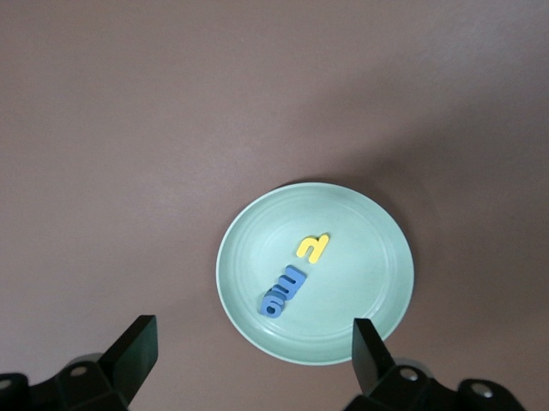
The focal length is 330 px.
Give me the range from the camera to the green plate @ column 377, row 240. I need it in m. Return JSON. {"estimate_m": 0.338}
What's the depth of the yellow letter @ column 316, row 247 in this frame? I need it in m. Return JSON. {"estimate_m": 0.344}
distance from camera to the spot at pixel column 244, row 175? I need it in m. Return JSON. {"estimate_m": 0.348}
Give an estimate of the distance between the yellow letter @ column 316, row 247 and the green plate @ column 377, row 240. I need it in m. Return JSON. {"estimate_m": 0.063}
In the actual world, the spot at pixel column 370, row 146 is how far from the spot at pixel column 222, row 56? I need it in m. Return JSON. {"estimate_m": 0.170}
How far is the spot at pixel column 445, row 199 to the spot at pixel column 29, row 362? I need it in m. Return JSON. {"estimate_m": 0.541}
